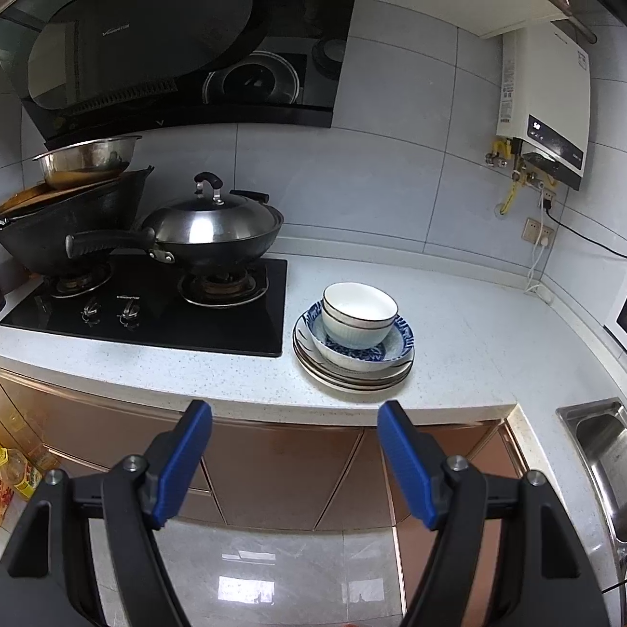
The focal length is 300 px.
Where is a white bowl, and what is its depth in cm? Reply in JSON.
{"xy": [360, 306], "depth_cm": 42.8}
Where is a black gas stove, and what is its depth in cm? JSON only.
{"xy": [131, 312], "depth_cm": 50.4}
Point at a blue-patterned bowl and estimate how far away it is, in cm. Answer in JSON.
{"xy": [357, 360], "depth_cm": 37.7}
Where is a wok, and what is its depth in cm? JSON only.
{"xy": [88, 212], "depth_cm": 43.0}
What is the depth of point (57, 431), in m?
0.504
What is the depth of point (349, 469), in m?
0.538
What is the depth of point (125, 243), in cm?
37.2
